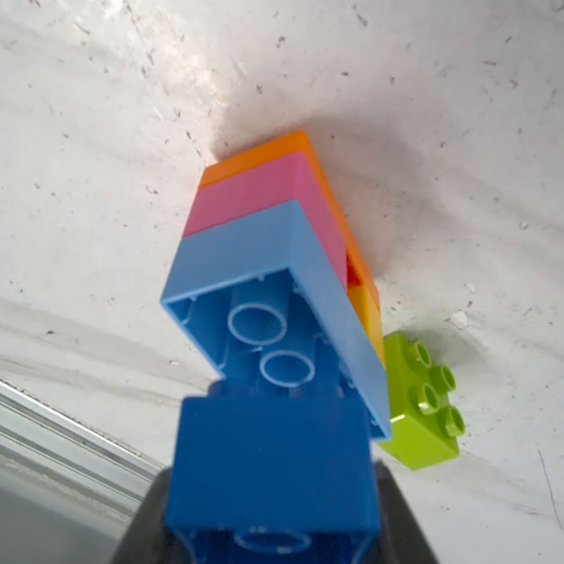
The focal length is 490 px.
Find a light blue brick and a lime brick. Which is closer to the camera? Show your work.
Light blue brick: pixel (268, 295), depth ≈ 8.7 cm
Lime brick: pixel (422, 402), depth ≈ 16.4 cm
Comparison: 8.7 < 16.4
Answer: light blue brick
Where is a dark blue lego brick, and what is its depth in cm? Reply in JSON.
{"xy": [274, 473], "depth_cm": 7.1}
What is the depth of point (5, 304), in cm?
16.9
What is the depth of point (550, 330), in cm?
16.4
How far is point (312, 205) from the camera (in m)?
0.107
